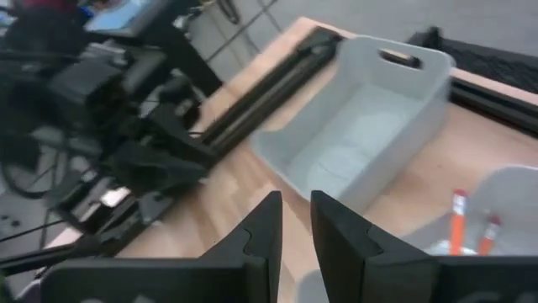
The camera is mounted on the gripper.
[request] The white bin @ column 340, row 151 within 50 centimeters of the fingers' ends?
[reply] Yes
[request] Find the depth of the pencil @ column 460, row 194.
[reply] 21.1 centimeters
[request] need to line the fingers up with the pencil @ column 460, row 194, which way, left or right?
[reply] Right
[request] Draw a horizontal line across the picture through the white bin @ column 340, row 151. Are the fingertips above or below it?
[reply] Below
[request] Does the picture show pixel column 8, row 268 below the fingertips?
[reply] Yes
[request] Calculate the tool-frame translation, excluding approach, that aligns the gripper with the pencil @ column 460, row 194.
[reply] Right 13.7 centimeters, down 4.9 centimeters
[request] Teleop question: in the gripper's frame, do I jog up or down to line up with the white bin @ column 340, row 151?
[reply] Down
